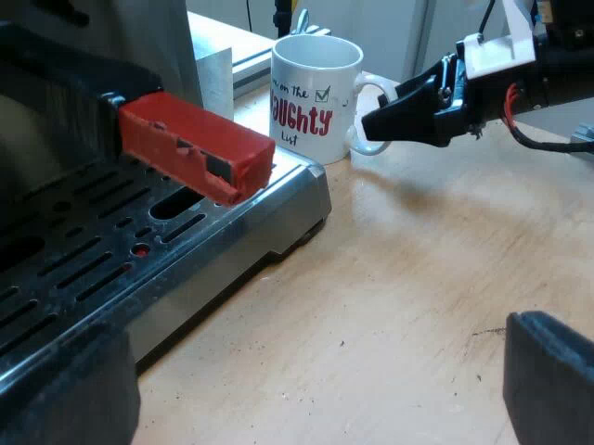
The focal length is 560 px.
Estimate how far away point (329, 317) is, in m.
0.38
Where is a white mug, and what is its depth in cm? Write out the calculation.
Pixel: (316, 97)
Edges: (330, 162), (336, 37)
Apparent size = √((336 - 330)² + (162 - 37)²) = 125 px
Real size ≈ 11.7 cm
Distance = focal length · real size / apparent size = 560 · 11.7 / 125 = 52.4 cm
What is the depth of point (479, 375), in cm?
34.8
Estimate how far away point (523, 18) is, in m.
0.38
